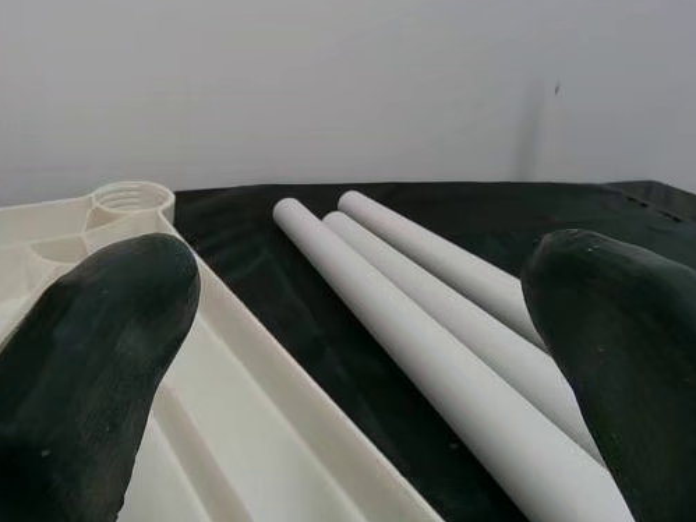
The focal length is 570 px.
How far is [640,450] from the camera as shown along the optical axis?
7.5cm

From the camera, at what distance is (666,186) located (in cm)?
75.9

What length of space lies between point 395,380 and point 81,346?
0.810ft

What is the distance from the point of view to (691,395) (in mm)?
66

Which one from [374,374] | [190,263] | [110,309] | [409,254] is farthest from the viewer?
[409,254]

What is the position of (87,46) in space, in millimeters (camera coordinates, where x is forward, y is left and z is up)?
(387, 187, 153)

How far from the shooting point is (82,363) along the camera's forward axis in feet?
0.203

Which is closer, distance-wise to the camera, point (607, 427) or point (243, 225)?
point (607, 427)

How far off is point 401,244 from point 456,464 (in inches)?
8.10

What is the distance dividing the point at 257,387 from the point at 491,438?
0.104m

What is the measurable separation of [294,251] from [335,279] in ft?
0.194

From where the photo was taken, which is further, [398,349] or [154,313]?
[398,349]

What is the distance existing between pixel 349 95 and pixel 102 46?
0.693 feet

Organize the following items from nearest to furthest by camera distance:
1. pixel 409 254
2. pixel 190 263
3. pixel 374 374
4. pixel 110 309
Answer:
pixel 110 309, pixel 190 263, pixel 374 374, pixel 409 254

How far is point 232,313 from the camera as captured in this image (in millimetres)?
293

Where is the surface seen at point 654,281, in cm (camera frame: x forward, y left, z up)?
(7.4, -3.9, -0.2)

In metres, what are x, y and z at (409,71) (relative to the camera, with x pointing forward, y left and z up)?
(0.525, -0.057, 0.177)

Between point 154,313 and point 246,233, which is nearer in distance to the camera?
point 154,313

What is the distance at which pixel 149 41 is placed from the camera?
1.330 ft

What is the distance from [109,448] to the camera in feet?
0.223

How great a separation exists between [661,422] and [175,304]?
0.221 ft

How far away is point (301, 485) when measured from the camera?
0.687ft

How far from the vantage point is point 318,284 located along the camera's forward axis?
376mm
